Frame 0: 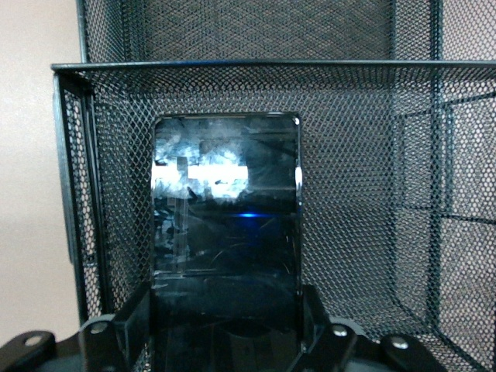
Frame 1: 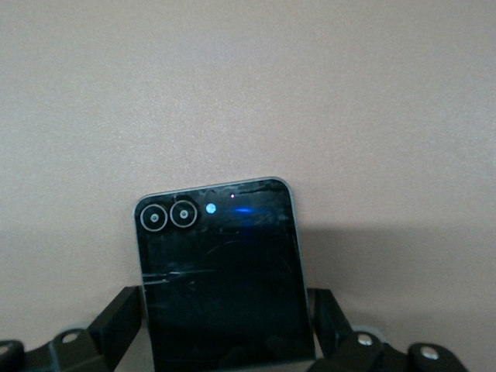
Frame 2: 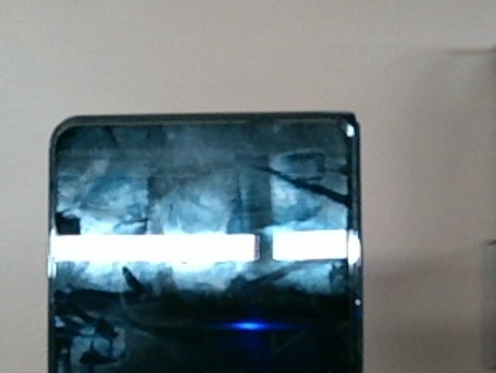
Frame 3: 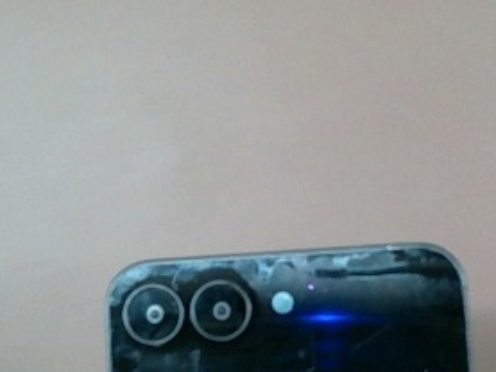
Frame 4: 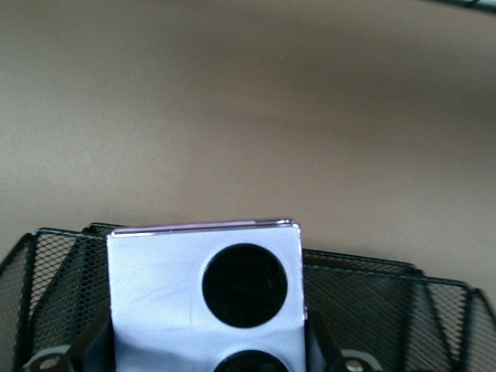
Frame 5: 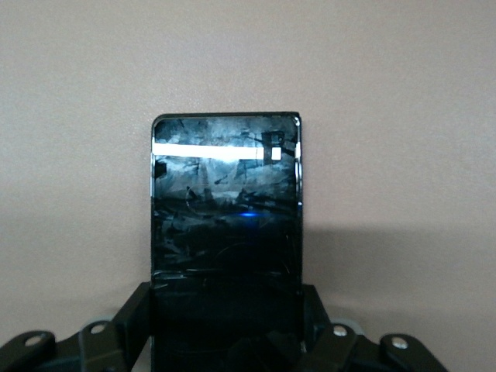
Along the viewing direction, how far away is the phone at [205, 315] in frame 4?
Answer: approximately 13.4 cm
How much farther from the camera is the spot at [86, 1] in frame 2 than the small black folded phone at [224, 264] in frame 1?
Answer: 27.5 cm
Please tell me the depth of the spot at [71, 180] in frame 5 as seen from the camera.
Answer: approximately 15.5 cm
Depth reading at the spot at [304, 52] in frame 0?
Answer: approximately 28.8 cm
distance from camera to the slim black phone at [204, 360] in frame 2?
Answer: approximately 13.6 cm
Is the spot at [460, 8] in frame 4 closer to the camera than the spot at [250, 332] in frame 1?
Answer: no
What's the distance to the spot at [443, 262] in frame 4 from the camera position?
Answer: approximately 26.7 cm
